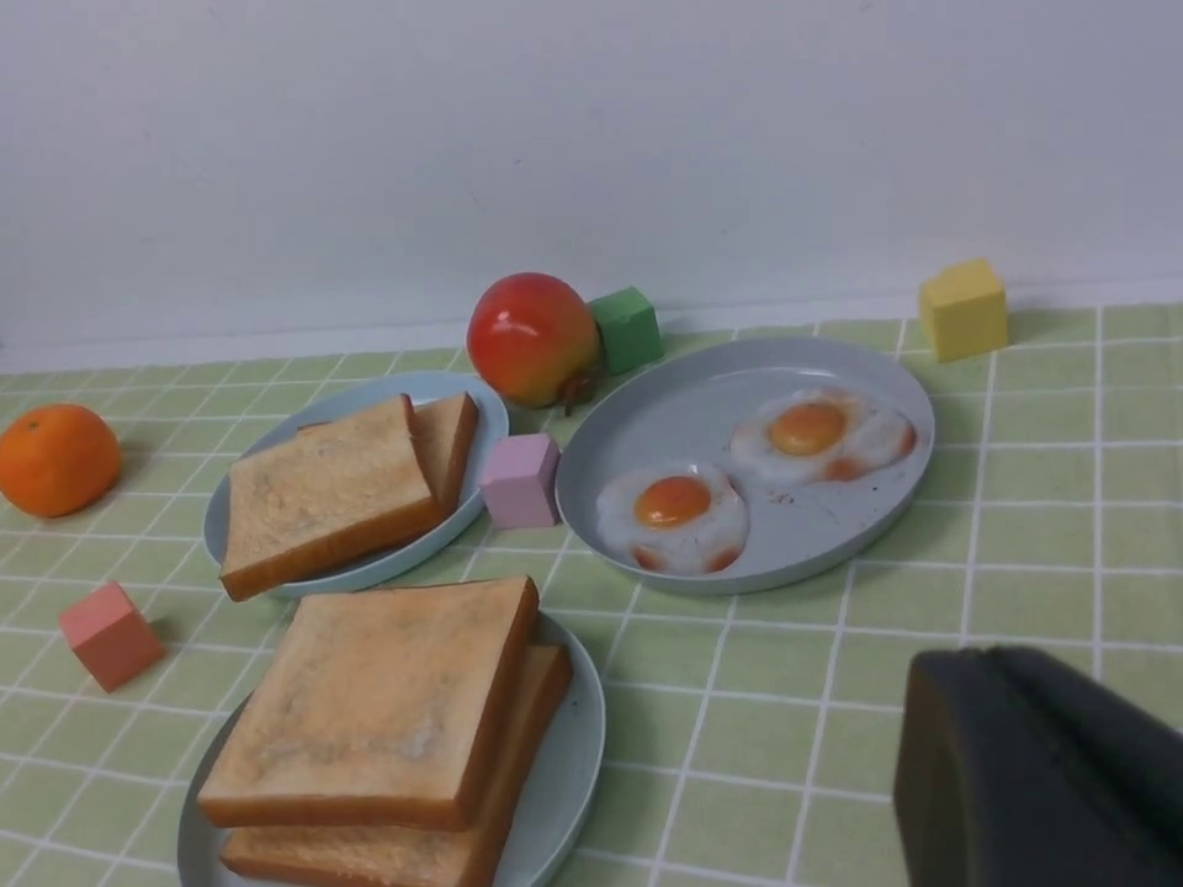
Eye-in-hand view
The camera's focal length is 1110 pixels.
grip width for the orange-yolked fried egg at column 668, row 506 - 7.5 centimetres.
nearest to cam (the top slice at column 367, row 731|the pale teal plate at column 428, row 386) - The top slice.
